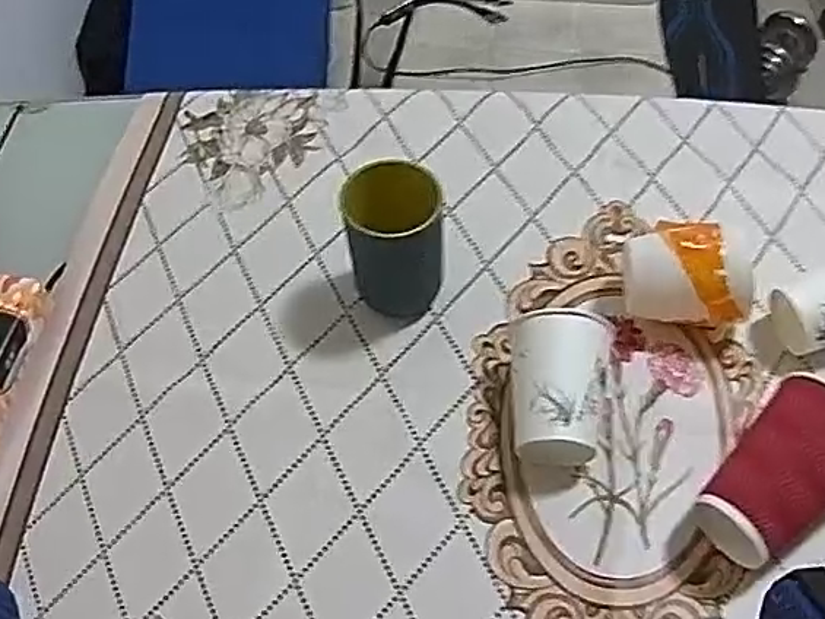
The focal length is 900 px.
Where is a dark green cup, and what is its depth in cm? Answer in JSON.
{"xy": [393, 206], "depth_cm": 62.6}
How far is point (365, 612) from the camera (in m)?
0.534
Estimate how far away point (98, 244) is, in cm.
72.3
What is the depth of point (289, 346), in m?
0.652
